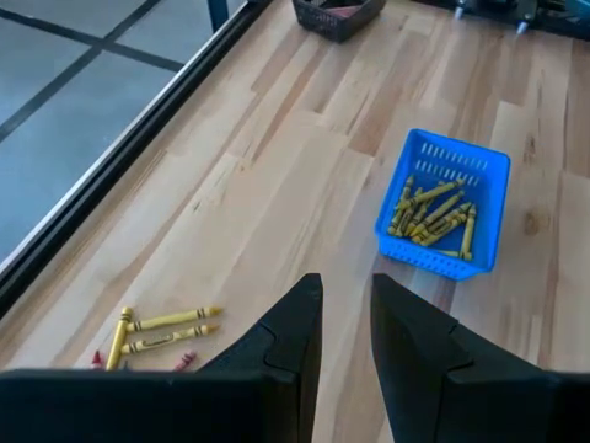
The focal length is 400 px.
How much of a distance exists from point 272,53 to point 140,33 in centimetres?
191.6

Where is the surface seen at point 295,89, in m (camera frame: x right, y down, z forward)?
(0.001, -0.191, 0.577)

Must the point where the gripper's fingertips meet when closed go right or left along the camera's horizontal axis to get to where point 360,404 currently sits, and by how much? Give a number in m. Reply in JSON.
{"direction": "right", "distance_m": 0.044}

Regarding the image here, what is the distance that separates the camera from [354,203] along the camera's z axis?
467mm

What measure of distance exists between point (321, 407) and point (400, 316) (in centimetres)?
31.0

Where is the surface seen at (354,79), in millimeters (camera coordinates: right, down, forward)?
(88, -210, 587)

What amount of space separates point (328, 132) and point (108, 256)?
306 mm

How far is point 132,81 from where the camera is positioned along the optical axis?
77.46 inches

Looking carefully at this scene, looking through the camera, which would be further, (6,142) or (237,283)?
(6,142)

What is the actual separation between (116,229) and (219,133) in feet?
0.585

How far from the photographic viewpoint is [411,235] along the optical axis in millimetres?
433

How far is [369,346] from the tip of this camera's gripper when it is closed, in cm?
29.2

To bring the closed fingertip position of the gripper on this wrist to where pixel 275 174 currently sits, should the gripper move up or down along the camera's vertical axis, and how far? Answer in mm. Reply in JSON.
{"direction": "up", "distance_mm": 78}

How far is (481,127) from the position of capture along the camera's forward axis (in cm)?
53.0

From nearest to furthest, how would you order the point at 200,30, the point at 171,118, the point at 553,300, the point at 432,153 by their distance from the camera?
the point at 553,300 < the point at 432,153 < the point at 171,118 < the point at 200,30

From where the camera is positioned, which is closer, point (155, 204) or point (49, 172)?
point (155, 204)

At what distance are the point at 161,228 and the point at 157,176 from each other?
0.250ft

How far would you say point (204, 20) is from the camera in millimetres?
2263

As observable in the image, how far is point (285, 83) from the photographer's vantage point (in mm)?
585

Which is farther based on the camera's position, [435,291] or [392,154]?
[392,154]

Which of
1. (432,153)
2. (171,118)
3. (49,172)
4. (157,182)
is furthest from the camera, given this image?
(49,172)

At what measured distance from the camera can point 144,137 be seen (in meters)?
0.519

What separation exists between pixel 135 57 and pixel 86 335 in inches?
80.19

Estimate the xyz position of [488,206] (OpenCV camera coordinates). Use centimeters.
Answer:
(21.2, -1.7, 42.6)

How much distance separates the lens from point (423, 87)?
1.888ft

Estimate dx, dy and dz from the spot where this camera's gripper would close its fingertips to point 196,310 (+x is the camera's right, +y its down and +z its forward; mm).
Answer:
(-112, 68, 286)

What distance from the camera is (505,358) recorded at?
6.0 cm
